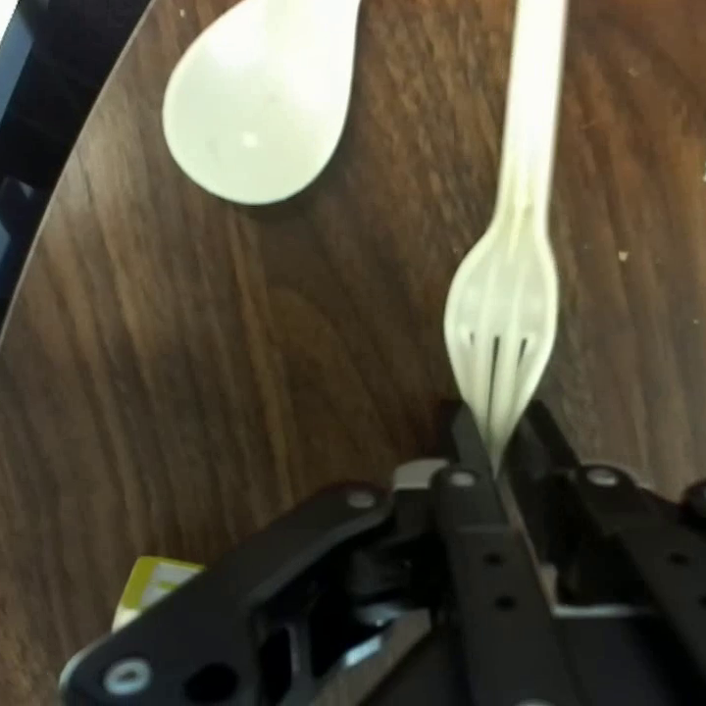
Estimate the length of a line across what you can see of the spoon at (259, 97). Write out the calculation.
Actual size ≈ 3.9 cm
Edges: (167, 88), (346, 107)
Size in pixels = √((346 - 167)² + (107 - 88)²) = 180 px
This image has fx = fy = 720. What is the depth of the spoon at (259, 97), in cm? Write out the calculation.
Depth = focal length · actual size / size in pixels = 720 · 3.9 / 180 = 15.6 cm
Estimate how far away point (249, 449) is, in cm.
17.1
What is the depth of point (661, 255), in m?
0.184
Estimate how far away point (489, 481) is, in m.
0.129
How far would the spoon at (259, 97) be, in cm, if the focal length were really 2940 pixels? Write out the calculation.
Depth = focal length · actual size / size in pixels = 2940 · 3.9 / 180 = 63.7 cm
